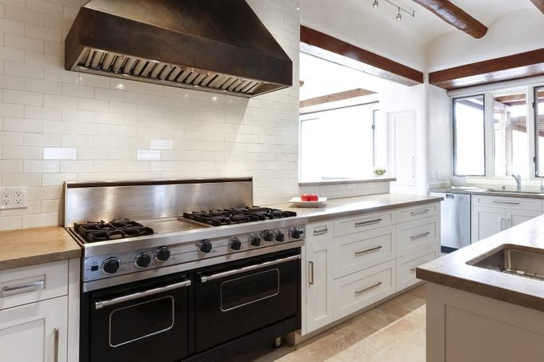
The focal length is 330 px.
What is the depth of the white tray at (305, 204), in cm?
275.5
